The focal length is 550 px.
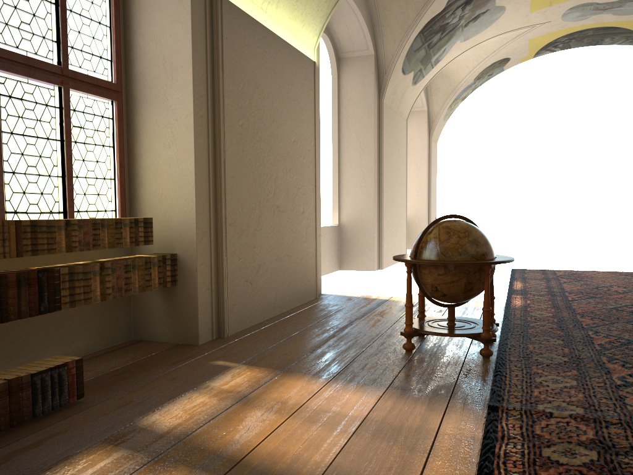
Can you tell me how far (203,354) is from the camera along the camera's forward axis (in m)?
5.76

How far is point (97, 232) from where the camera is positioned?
16.4 ft

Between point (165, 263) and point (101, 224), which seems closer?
point (101, 224)

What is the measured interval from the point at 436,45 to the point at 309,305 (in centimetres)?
933

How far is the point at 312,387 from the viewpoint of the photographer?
15.2ft

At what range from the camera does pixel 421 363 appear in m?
5.32

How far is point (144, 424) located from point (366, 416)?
158cm

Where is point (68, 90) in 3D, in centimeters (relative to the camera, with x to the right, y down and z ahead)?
(-244, -155, 538)

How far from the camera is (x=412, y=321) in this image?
18.9 feet

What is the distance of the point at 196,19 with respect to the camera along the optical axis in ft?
19.7

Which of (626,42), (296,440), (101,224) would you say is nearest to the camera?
(296,440)

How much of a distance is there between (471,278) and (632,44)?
741 inches

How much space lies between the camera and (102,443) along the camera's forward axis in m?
3.55

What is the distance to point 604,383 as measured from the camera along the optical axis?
4.60 meters

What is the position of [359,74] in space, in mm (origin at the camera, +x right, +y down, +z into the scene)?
(1044, -4226, 13323)

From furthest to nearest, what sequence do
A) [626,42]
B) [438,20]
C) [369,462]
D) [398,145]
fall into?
[626,42] → [398,145] → [438,20] → [369,462]

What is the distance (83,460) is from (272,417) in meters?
1.28

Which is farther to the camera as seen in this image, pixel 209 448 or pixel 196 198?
pixel 196 198

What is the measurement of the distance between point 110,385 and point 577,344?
15.6 ft

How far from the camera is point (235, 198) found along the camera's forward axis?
6696 mm

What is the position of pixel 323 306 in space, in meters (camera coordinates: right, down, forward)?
(0.11, 0.91, 8.59)

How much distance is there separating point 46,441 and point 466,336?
12.6ft

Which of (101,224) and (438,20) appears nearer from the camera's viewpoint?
(101,224)
